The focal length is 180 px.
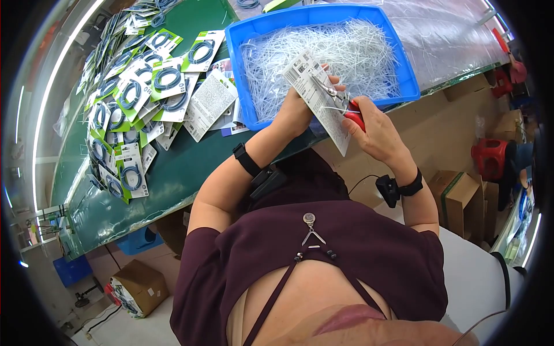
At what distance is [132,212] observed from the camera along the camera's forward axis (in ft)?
1.647

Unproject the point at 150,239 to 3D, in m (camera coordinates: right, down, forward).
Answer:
(-0.973, 0.546, 1.046)

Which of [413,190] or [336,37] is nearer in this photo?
[413,190]

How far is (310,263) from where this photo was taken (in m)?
0.188

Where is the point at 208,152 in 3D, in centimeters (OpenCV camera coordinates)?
(-17.6, -4.5, 44.1)

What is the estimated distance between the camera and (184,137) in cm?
44.6

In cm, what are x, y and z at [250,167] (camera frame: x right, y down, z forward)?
(-4.4, -0.2, 31.0)

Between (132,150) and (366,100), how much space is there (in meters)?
0.626

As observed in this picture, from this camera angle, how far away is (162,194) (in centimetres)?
47.3

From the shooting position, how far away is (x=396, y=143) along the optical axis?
0.805 ft

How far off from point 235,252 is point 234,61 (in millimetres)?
374

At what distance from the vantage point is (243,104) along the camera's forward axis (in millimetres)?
350

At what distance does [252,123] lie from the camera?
357 mm

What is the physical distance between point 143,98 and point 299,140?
16.55 inches

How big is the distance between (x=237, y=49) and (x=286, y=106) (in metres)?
0.241

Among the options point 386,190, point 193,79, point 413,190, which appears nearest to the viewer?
point 413,190

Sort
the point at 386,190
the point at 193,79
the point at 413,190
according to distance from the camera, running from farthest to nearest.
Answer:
1. the point at 193,79
2. the point at 386,190
3. the point at 413,190

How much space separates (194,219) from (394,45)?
62.5 centimetres

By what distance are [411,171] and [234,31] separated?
501mm

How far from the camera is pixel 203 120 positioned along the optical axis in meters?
0.416

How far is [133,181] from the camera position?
440mm
